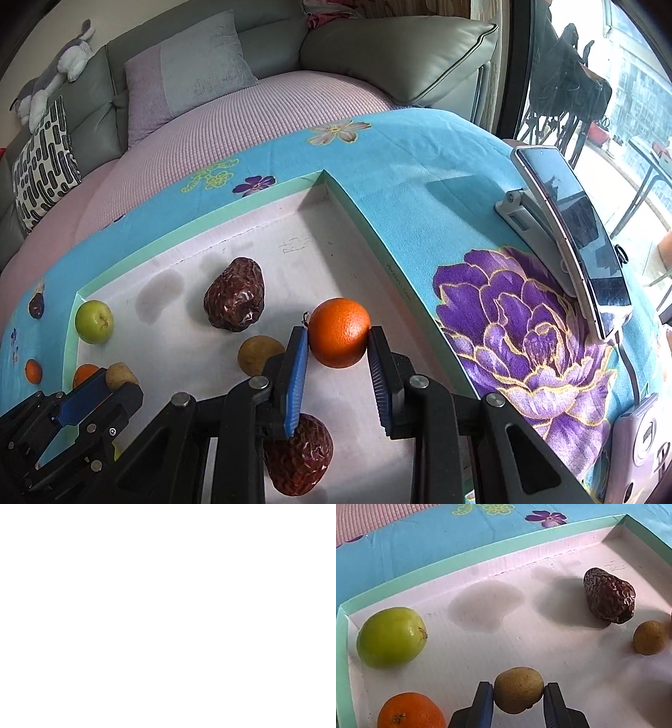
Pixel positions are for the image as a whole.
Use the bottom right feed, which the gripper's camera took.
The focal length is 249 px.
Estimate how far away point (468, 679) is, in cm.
15.8
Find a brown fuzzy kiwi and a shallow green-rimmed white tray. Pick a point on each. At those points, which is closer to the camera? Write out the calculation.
Brown fuzzy kiwi: at (518, 690), depth ≈ 11.5 cm
Shallow green-rimmed white tray: at (343, 662), depth ≈ 14.1 cm
Depths: 11.5 < 14.1
Answer: brown fuzzy kiwi
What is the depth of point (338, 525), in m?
0.302
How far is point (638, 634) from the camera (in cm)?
16.0
